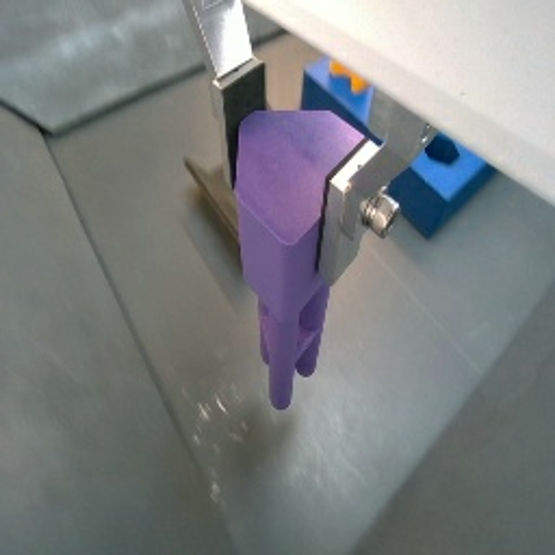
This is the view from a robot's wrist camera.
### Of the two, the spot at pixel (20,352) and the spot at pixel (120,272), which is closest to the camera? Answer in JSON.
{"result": "spot at pixel (20,352)"}

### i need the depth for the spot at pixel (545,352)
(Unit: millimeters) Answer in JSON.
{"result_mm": 296}

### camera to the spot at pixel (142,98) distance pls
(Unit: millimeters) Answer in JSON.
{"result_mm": 494}

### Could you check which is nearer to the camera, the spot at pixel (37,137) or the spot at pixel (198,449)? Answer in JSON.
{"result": "spot at pixel (198,449)"}

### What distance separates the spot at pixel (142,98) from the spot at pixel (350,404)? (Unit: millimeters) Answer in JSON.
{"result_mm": 429}

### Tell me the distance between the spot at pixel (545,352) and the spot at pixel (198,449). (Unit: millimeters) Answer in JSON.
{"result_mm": 310}

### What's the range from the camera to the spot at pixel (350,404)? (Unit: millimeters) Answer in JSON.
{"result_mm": 303}

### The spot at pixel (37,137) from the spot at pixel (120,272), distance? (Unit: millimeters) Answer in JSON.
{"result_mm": 199}

